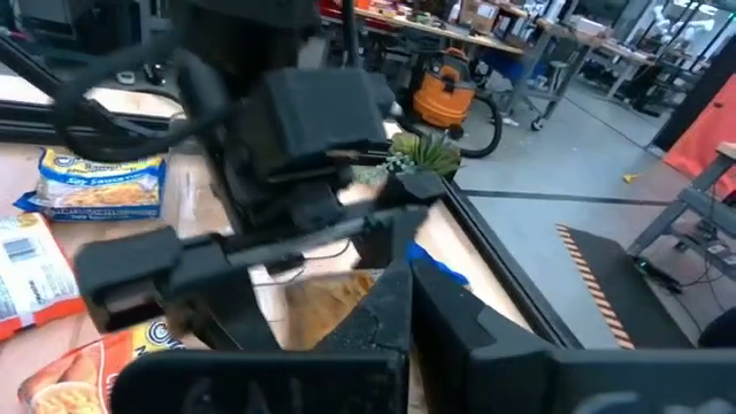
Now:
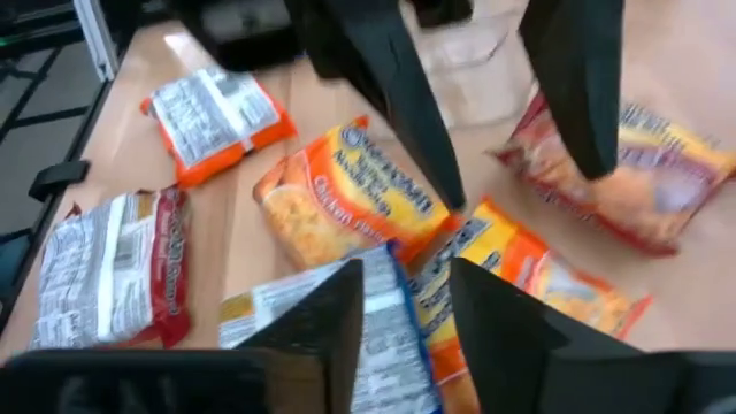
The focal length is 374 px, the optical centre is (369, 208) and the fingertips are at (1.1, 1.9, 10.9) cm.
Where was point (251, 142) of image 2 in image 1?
[32, 318]
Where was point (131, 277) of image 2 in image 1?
out of view
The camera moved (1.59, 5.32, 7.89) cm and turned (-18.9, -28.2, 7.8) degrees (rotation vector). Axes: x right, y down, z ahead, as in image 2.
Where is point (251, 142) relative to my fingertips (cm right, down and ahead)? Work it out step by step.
Same point in image 1: (32, 318)
Lens distortion: small
With the camera's turn undone = (32, 318) rotated by (18.9, 28.2, -7.8) degrees = (290, 202)
Disparity in y = 202 - 142 = 60 px
Pixels from centre = 202 - 208 = -6 px
Depth = (focal length * move down - pixels from centre * move ahead) / disparity = (374 * 5.32 - (-6) * 7.89) / 60 = (1989.68 - (-47.34)) / 60 = 2037.02 / 60 = 34.0 cm
Right of the camera = (x - centre x) * depth / focal length = (251 - 369) * 34.0 / 374 = -10.7 cm
Down from the camera = (y - centre y) * depth / focal length = (142 - 208) * 34.0 / 374 = -6.0 cm
From the fingertips = (right, down, depth) - fingertips = (-10.7, -6.0, 34.0) - (1.1, 1.9, 10.9) = (-11.8, -7.9, 23.1) cm
If I closed now, would that point be between the fingertips? no
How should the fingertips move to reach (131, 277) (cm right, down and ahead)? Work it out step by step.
Same point in image 1: out of view, so can't triangulate
Depth by eye ≈ 25.4 cm
Right of the camera ≈ -16.4 cm
Down from the camera ≈ 4.7 cm
From the fingertips = (right, down, depth) - fingertips = (-16.4, 4.7, 25.4) - (1.1, 1.9, 10.9) = (-17.5, 2.8, 14.5) cm
If I closed now, would that point be between the fingertips? no
